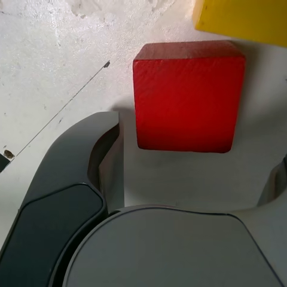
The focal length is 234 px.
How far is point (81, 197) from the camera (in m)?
0.07
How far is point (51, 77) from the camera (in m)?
0.14
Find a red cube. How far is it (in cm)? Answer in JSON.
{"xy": [188, 95], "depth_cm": 9.1}
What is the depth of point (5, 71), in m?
0.15
